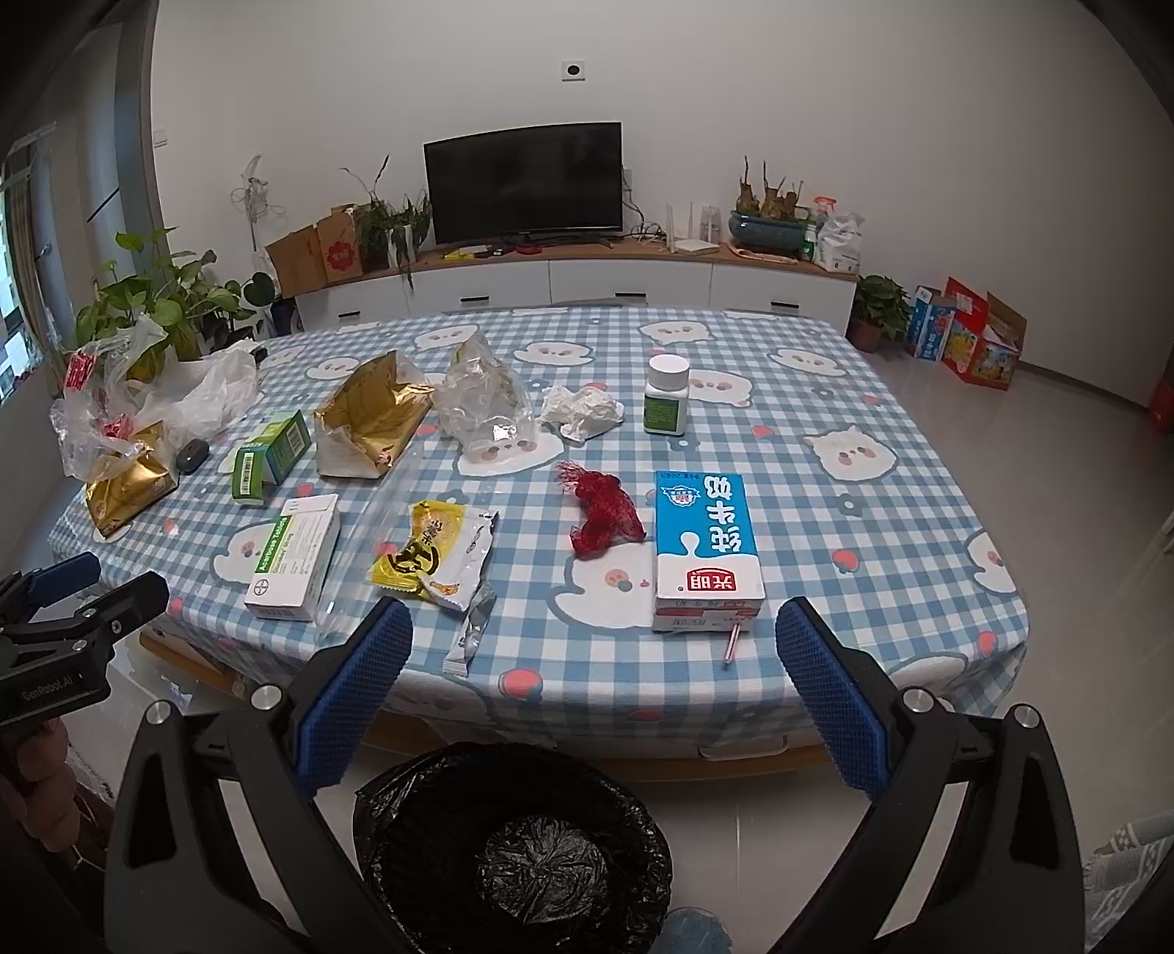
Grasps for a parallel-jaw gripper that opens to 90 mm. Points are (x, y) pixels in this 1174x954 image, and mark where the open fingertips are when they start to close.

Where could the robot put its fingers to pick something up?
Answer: [[635, 390], [699, 396]]

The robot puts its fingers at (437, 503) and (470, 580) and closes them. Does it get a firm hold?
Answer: No

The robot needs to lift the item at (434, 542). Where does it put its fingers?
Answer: [[404, 533], [503, 547]]

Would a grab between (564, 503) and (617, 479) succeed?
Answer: Yes

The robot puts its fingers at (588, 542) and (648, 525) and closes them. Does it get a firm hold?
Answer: No

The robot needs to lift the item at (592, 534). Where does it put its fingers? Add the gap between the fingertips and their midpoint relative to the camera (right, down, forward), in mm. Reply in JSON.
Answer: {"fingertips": [[568, 511], [632, 491]], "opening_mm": 55, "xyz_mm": [2, 18, 357]}

